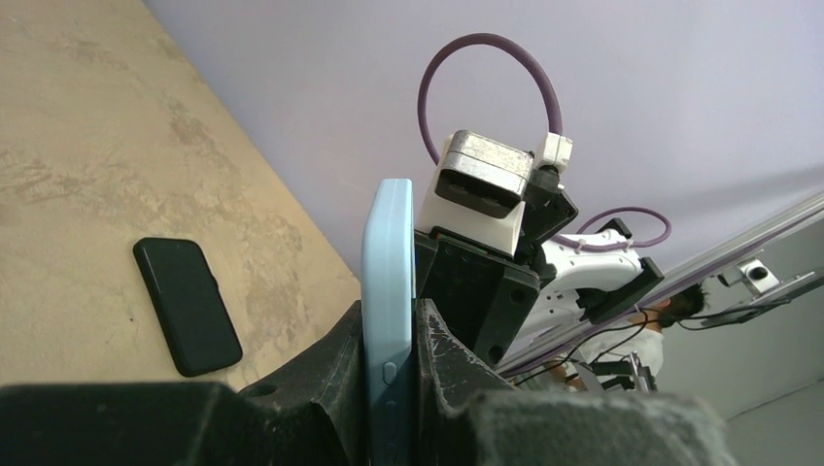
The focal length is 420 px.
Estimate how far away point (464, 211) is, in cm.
23.5
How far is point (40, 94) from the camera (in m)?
0.417
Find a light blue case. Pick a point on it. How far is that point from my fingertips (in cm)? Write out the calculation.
Where the fingertips would meet: pixel (396, 307), depth ≈ 14.8 cm
Light blue case: pixel (387, 254), depth ≈ 10.2 cm
Forward = object depth − fingertip depth = 10.2 − 14.8 = -4.6 cm
Right of the fingertips ≈ 0.0 cm
Down from the fingertips ≈ -2.1 cm
Straight-line distance = √(forward² + right² + down²) = √((-4.6)² + 0.0² + (-2.1)²) = 5.1 cm
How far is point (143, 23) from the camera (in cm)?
65.6
